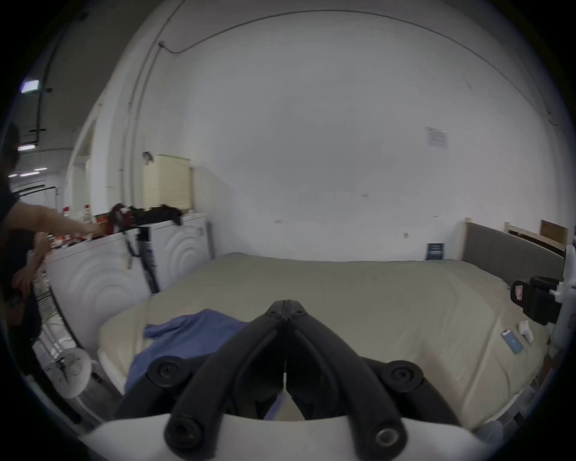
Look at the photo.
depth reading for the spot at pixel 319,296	717 mm
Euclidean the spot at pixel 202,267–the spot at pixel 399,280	1195 mm
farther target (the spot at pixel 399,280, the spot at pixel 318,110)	The spot at pixel 318,110
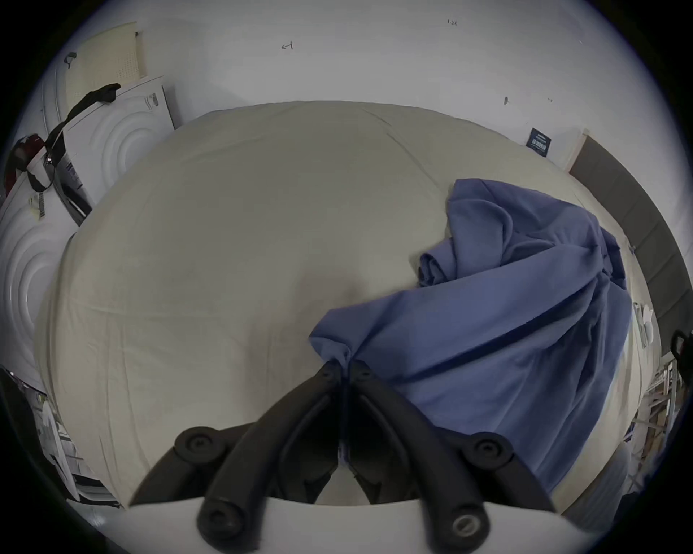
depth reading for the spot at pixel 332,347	114 mm
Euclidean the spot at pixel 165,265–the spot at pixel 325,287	160 mm
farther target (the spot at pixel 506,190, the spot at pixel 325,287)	The spot at pixel 506,190
